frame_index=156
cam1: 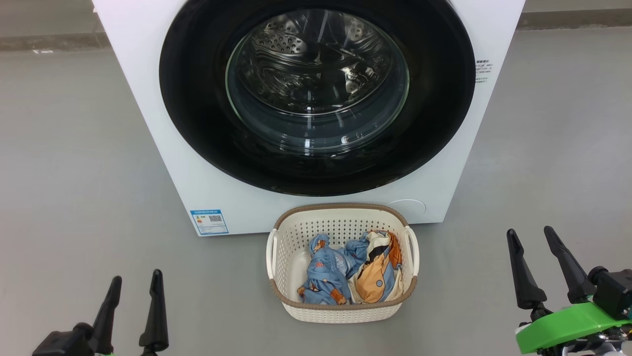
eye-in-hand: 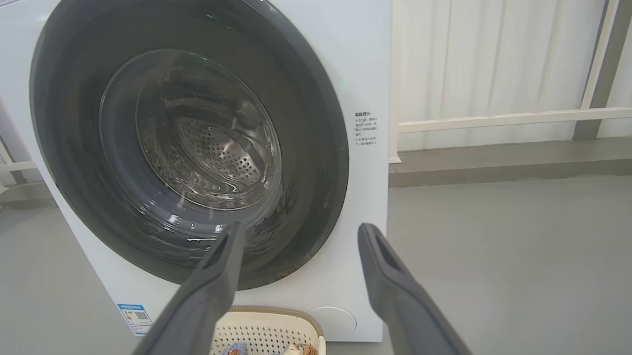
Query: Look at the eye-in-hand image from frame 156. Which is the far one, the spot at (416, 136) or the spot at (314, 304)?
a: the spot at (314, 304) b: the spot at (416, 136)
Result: b
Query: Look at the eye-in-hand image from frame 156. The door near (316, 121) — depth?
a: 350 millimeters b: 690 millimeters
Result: a
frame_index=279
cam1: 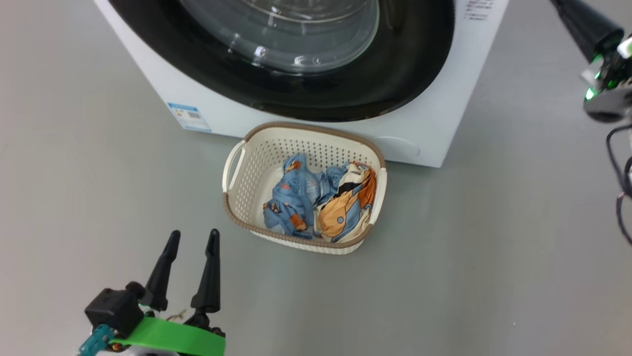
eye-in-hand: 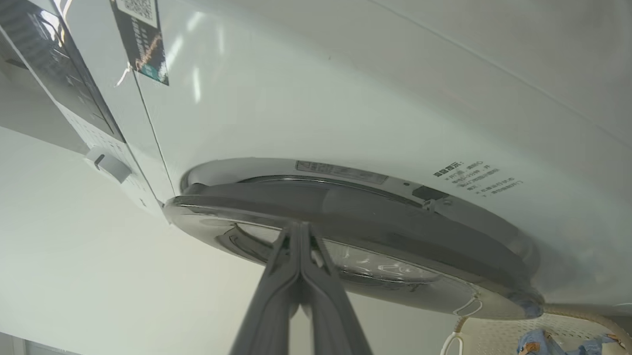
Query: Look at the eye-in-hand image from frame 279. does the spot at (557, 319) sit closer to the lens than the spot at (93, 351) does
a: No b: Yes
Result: b
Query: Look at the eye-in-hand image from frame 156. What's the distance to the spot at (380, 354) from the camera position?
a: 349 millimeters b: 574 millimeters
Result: b
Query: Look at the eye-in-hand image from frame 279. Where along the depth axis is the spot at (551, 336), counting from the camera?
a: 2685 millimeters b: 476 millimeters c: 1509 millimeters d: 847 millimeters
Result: b
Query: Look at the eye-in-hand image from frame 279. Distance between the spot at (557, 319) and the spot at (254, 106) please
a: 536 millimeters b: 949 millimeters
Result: a
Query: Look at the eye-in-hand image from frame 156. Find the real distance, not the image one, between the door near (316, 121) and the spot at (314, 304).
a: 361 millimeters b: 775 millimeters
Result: a
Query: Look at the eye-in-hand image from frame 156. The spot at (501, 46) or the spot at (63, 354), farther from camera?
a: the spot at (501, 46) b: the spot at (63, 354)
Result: a
